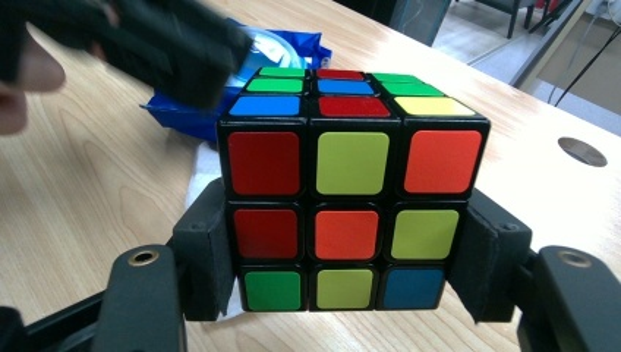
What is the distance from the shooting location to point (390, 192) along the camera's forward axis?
0.074 meters

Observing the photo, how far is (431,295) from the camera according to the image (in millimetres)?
87

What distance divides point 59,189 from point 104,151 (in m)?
0.042

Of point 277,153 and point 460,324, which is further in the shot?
point 460,324

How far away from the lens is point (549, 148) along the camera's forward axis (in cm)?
34.1

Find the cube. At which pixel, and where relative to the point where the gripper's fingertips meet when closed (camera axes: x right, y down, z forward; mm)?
(344, 191), offset (-1, -3, -40)

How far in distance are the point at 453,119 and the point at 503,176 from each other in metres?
0.272

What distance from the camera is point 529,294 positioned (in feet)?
0.209

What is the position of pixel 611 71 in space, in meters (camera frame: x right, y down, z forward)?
(1.085, -0.376, 1.139)

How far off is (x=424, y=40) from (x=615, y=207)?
1.775 metres

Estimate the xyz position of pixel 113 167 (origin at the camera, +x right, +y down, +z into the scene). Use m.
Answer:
(-0.141, -0.006, 0.228)

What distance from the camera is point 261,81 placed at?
0.093m

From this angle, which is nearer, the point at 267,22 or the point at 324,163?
the point at 324,163

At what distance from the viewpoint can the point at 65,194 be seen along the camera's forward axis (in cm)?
20.7

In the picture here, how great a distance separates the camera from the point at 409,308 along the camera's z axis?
90 millimetres

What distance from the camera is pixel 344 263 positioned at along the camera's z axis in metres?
0.082

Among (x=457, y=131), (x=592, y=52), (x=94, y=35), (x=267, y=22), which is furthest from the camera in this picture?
(x=592, y=52)
